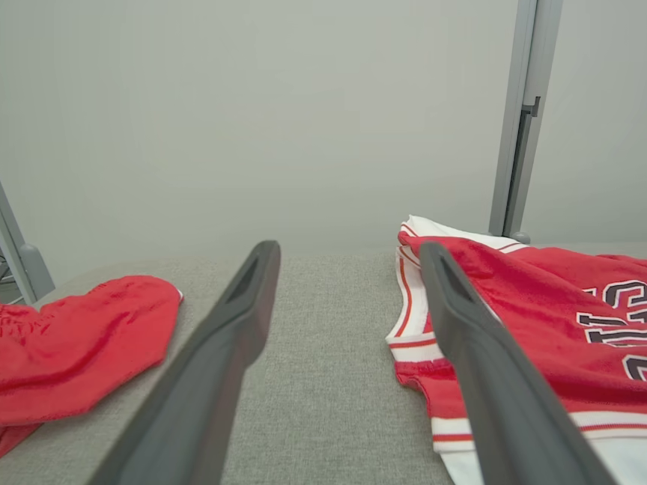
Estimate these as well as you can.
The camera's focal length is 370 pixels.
In this image, which is closer: the surface at <552, 284> or the surface at <356, 175>?
1) the surface at <356, 175> 2) the surface at <552, 284>
2) the surface at <552, 284>

How far away from the viewer does the jersey at pixel <630, 319> sit?
1) 21 inches 2) 43 inches 3) 11 inches
3) 11 inches

Next, the distance between the jersey at pixel <630, 319> and the surface at <408, 302>.
1) 12 inches 2) 7 inches
2) 7 inches

